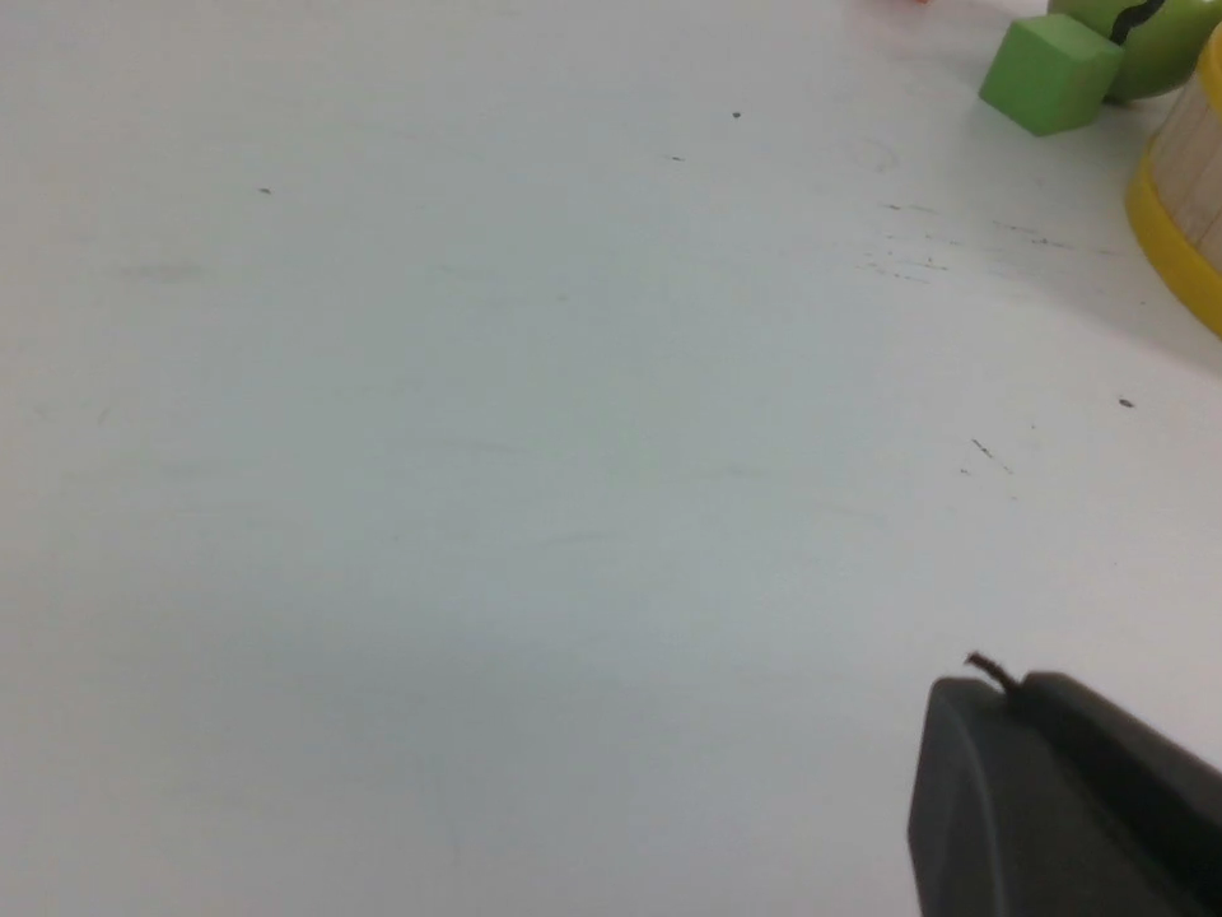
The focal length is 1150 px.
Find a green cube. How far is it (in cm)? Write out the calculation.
Location: (1053, 68)
Edge pixels: (999, 49), (1101, 100)
Apparent size = sqrt((1101 - 999)^2 + (100 - 49)^2) = 114 px
Actual size ≈ 4.7 cm
Depth = focal length * actual size / apparent size = 1150 * 4.7 / 114 = 47.4 cm
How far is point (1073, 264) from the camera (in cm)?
40.0
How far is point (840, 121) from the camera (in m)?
0.45
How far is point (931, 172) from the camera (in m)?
0.43
